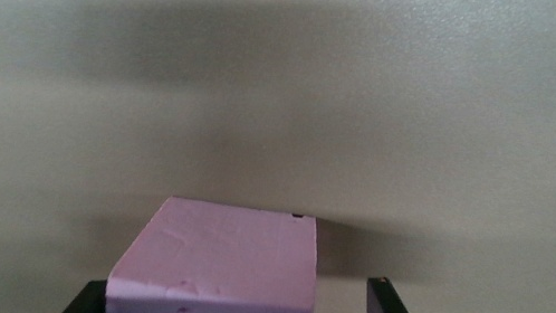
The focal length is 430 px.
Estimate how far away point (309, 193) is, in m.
0.172
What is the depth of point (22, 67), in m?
0.173
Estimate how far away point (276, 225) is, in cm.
16.4
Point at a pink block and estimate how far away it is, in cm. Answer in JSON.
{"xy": [211, 304], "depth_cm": 12.3}
